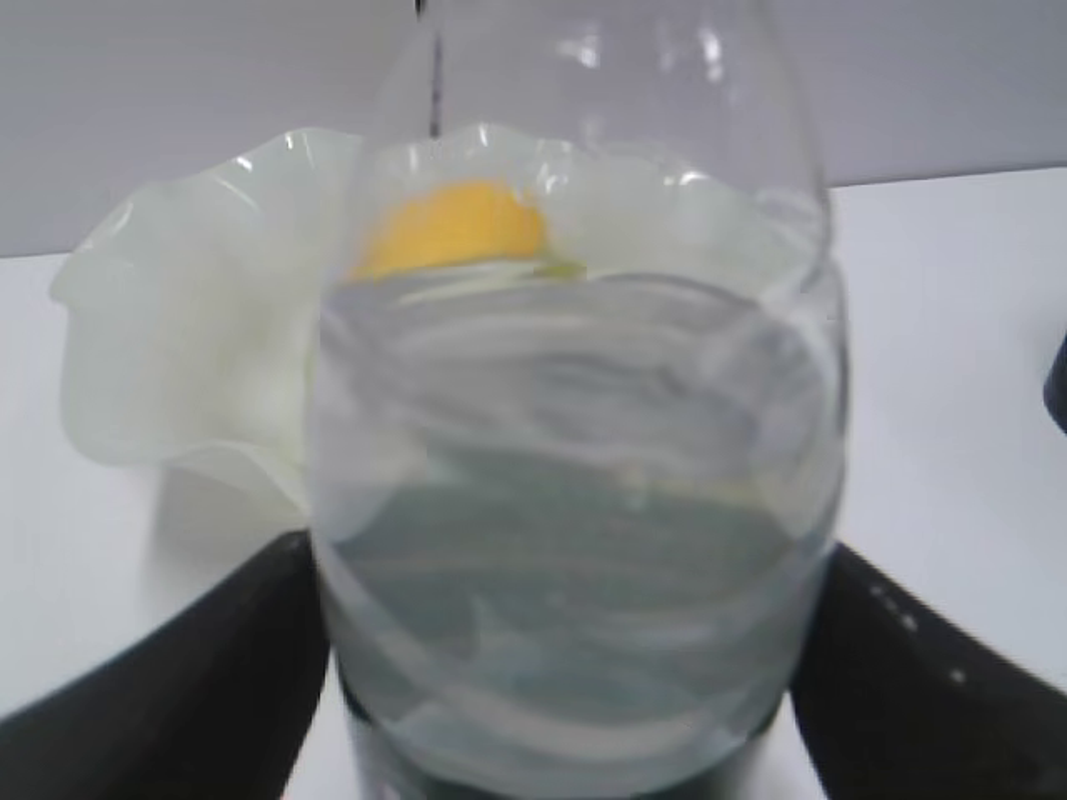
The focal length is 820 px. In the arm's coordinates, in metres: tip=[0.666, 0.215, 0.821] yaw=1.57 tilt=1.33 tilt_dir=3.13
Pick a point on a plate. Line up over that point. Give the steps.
Plate: pixel (185, 367)
Spot straight below the gripper: below the picture
Error right in the picture ≈ -0.099 m
Error up in the picture ≈ 0.110 m
Picture right, in the arm's axes = (cos(yaw), sin(yaw)) = (cos(1.57), sin(1.57)) = (0.001, 1.000)
Picture up, in the arm's axes = (-sin(yaw), cos(yaw)) = (-1.000, 0.001)
Move = error right · picture right + error up · picture up = -0.099 · (0.001, 1.000) + 0.110 · (-1.000, 0.001) = (-0.110, -0.099) m
Target = tip + move = (0.666, 0.215) + (-0.110, -0.099) = (0.556, 0.116) m
Distance to move = √((-0.110)² + (-0.099)²) = 0.148 m
Lined up before the move (within 0.02 m)? 0.148 ≥ 0.02, so no
